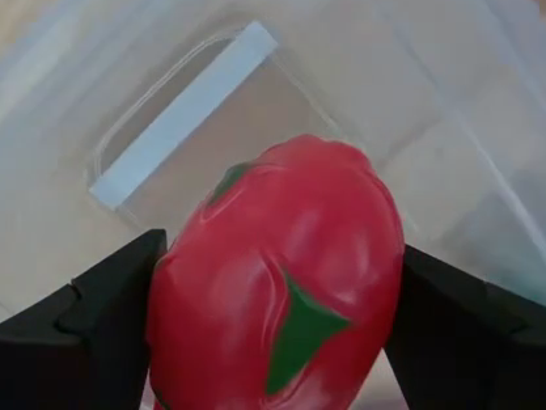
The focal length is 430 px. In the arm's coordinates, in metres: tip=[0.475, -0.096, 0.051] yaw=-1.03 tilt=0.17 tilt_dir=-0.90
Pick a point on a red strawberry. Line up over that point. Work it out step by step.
Red strawberry: at (276, 286)
Going straight down, the gripper lands at: (267, 252)
Error right in the picture ≈ -0.008 m (as if seen from straight overhead; perspective puts the point's pixel right of the landing spot)
Error up in the picture ≈ 0.013 m (as if seen from straight overhead; perspective puts the point's pixel below the landing spot)
Picture right, in the arm's axes = (cos(yaw), sin(yaw)) = (cos(-1.03), sin(-1.03)) = (0.515, -0.857)
Picture up, in the arm's axes = (-sin(yaw), cos(yaw)) = (0.857, 0.515)
Move = error right × picture right + error up × picture up = -0.008 × (0.515, -0.857) + 0.013 × (0.857, 0.515) = (0.007, 0.014) m
Target = tip + move = (0.475, -0.096) + (0.007, 0.014) = (0.482, -0.082) m
Length of the move = √(0.007² + 0.014²) = 0.016 m
Lined up before moving (within 0.02 m)? 0.016 < 0.02, so yes
